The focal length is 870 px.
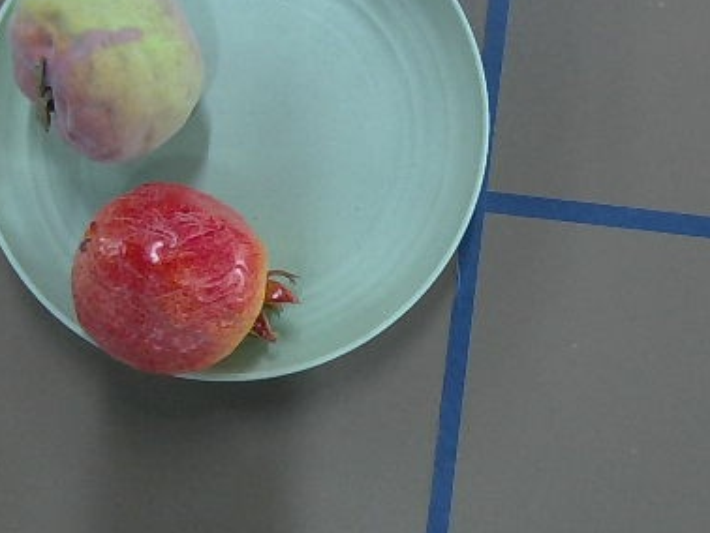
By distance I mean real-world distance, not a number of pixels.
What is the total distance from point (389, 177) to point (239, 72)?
8.8cm

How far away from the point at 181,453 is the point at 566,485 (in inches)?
7.14

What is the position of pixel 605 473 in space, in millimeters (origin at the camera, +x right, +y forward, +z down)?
(118, 405, 98)

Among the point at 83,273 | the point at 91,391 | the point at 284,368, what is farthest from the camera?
the point at 91,391

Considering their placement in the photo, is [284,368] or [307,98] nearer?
[284,368]

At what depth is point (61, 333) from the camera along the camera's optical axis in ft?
1.356

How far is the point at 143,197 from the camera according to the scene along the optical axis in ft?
1.144

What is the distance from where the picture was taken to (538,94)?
41.6cm

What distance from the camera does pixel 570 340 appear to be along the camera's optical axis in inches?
16.10

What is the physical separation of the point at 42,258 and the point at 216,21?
0.137 m

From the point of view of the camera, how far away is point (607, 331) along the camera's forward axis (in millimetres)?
409

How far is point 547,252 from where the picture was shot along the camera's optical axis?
1.351 feet

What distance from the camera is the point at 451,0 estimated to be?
39.0 cm

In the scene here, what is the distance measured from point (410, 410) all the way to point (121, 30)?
0.210m

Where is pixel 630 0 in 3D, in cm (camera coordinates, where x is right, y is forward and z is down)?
(13.4, 41.8, -13.0)

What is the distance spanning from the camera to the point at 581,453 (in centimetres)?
40.6

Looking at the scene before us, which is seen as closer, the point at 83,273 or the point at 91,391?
the point at 83,273

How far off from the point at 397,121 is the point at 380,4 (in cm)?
5.5

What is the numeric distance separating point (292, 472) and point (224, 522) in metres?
0.039

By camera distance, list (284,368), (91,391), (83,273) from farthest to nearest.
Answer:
(91,391)
(284,368)
(83,273)

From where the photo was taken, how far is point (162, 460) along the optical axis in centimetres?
40.9

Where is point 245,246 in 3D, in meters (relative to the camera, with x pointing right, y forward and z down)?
(-0.045, 0.354, -0.008)

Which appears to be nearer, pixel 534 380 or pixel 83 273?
pixel 83 273
